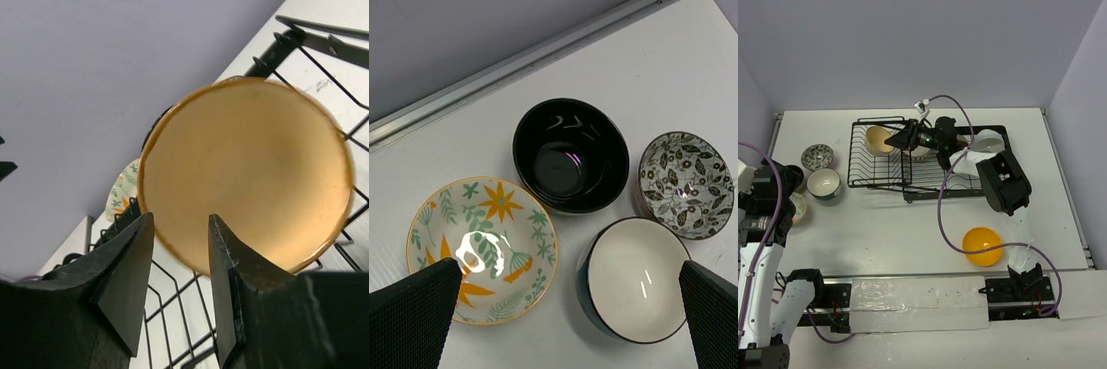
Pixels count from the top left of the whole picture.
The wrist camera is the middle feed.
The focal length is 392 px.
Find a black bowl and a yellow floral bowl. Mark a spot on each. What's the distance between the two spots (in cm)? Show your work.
Black bowl: at (570, 156), depth ≈ 40.4 cm
Yellow floral bowl: at (482, 247), depth ≈ 35.9 cm
Difference across the image ≈ 12.0 cm
Depth difference = 40.4 - 35.9 = 4.5 cm
Total distance = sqrt(difference across the image^2 + depth difference^2) = sqrt(12.0^2 + 4.5^2) = 12.8 cm
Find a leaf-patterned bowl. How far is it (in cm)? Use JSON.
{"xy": [686, 184], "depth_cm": 45.4}
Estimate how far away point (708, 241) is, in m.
0.46
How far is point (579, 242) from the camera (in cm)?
40.5
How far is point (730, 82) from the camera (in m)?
0.54
